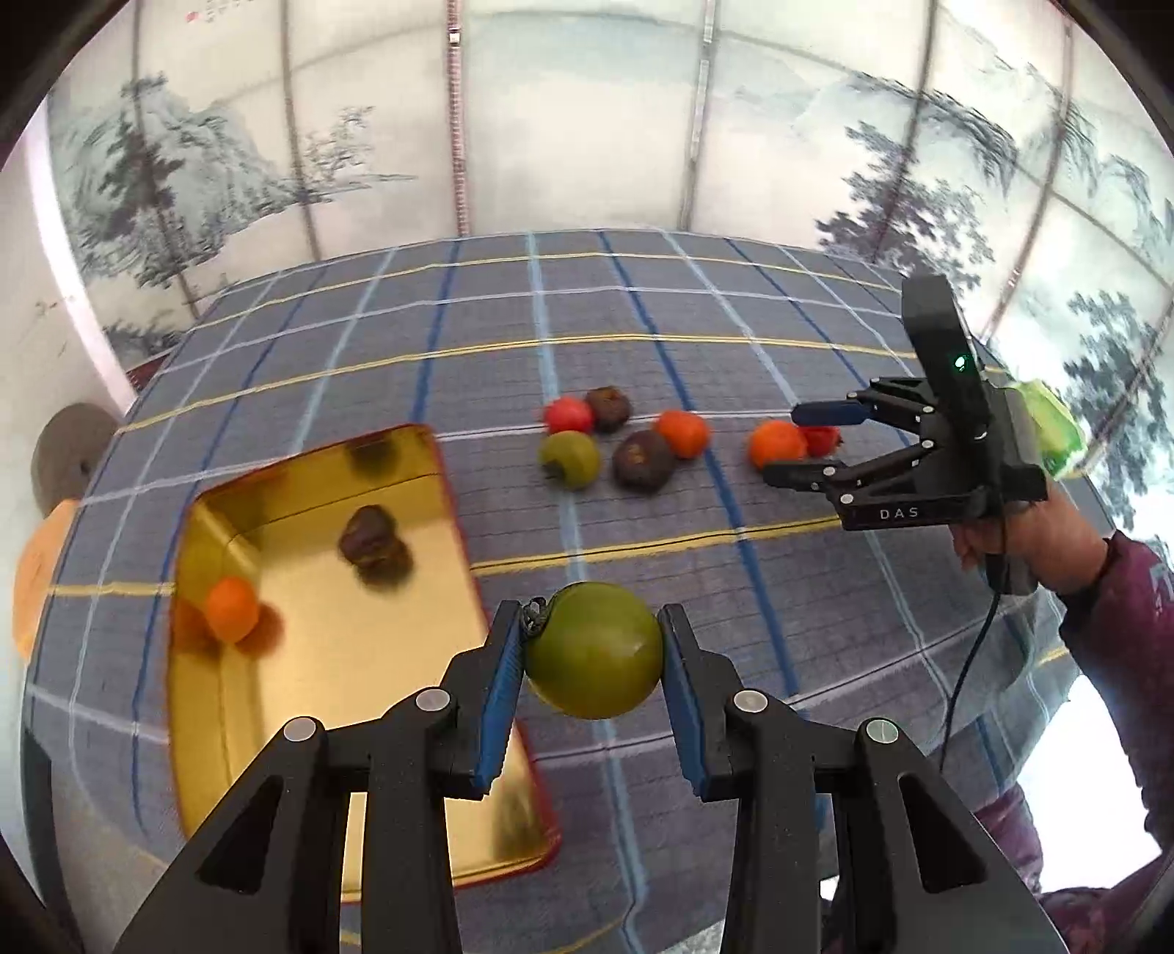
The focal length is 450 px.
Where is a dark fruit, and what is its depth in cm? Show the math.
Pixel: (642, 461)
Opposite edges: (621, 485), (666, 440)
Apparent span = √((666 - 621)² + (485 - 440)²) = 64 px
Physical span ≈ 4.0 cm
Distance = focal length · physical span / apparent span = 450 · 4.0 / 64 = 28.1 cm
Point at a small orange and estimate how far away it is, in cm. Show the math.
Pixel: (687, 432)
Opposite edges: (669, 410), (701, 453)
Apparent span = √((701 - 669)² + (453 - 410)²) = 54 px
Physical span ≈ 3.5 cm
Distance = focal length · physical span / apparent span = 450 · 3.5 / 54 = 29.2 cm
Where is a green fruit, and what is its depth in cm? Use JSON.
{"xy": [596, 650], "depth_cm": 10.4}
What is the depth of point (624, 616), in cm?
11.0
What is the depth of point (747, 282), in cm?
51.1
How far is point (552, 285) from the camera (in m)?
0.463
